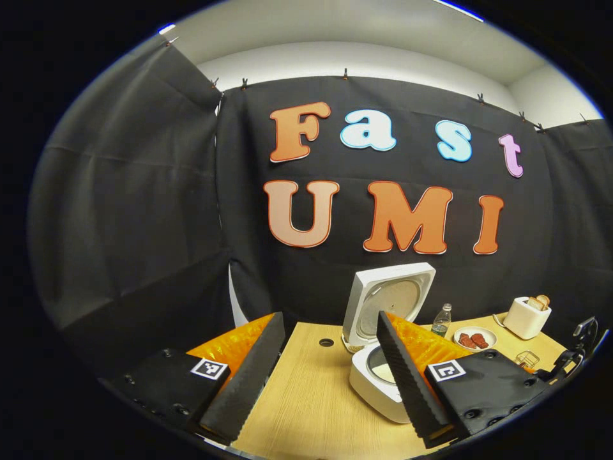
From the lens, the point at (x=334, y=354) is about fifty-eight centimetres away.
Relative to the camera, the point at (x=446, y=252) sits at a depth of sixty-nine centimetres.
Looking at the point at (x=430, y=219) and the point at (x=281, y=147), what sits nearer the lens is the point at (x=430, y=219).
